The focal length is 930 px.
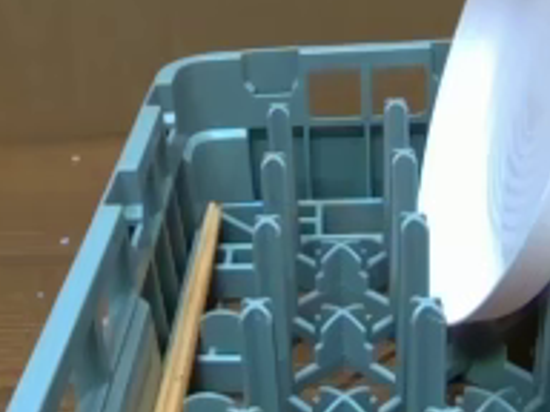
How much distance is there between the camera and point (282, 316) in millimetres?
398

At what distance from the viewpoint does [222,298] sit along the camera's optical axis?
452 mm

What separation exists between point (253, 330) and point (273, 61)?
203mm

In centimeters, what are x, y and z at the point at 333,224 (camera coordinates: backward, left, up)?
(-49.4, -3.0, -0.9)

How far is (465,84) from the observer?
1.412 ft

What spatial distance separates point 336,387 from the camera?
390 mm

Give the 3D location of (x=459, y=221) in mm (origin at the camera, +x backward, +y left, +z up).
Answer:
(-393, -75, -6)

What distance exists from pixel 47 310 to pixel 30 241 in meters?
0.078

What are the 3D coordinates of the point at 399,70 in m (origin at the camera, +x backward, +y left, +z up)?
(-0.478, -0.062, 0.070)

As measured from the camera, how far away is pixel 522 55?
0.407 metres

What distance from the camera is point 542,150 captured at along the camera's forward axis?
0.362 metres

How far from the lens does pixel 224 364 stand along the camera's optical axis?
0.383 m

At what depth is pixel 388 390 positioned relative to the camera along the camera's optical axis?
0.386 meters

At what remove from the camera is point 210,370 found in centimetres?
38.4
